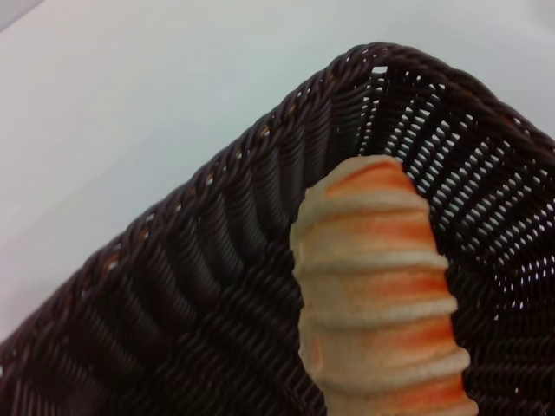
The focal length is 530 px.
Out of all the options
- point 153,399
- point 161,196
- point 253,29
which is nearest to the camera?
point 153,399

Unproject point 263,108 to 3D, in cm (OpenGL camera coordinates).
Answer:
(-0.7, 7.8, -40.6)

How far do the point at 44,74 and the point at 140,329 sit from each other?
0.219 m

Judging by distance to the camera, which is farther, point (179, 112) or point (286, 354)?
point (179, 112)

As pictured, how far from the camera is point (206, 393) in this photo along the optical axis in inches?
12.21

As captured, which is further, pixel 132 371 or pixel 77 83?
pixel 77 83

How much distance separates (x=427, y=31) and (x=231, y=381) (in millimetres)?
334

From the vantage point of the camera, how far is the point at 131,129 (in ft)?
1.267

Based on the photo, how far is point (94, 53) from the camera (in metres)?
0.416

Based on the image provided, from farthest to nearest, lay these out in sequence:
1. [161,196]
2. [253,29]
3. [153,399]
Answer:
[253,29] → [161,196] → [153,399]

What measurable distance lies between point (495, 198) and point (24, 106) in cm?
33.5

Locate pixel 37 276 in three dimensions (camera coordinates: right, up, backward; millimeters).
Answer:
(-144, -41, -328)

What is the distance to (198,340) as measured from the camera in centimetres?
32.4

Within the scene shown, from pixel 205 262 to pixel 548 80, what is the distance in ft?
1.078

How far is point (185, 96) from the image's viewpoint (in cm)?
40.5

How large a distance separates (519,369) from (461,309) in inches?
1.88

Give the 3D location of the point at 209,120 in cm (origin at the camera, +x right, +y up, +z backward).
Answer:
(-4.7, 6.7, -39.6)

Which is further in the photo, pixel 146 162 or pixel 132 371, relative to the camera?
pixel 146 162

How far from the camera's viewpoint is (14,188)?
35.6 cm

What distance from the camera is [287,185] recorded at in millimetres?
349

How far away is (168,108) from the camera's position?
0.398 metres

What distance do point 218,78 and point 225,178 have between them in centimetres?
15.8

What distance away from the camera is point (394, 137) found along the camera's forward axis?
1.240ft
